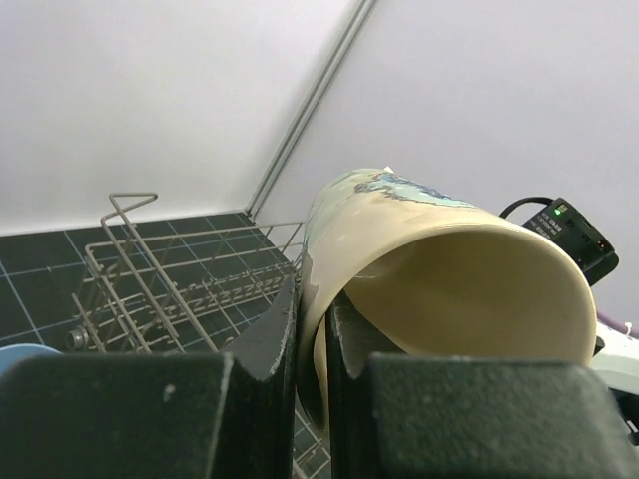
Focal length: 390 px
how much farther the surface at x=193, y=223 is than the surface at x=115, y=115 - 27.8cm
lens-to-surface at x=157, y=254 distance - 76.4cm
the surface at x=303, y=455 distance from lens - 58.0cm
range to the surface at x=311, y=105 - 95.0cm
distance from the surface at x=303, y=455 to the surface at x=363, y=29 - 85.6cm
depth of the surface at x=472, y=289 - 17.3cm
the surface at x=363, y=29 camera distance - 87.2cm
